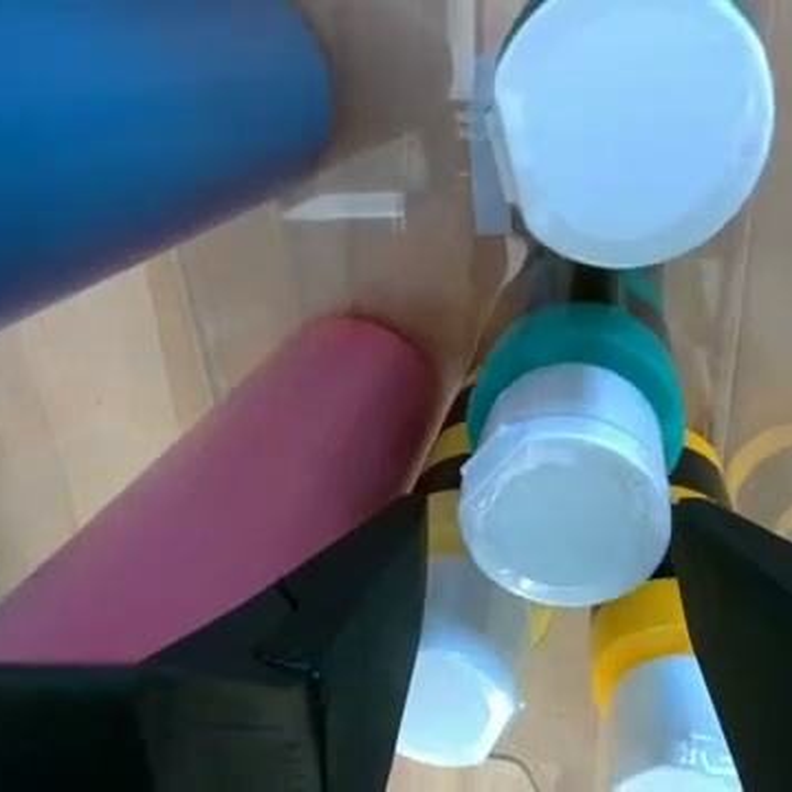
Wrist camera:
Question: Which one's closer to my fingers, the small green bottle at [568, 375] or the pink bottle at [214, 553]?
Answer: The small green bottle.

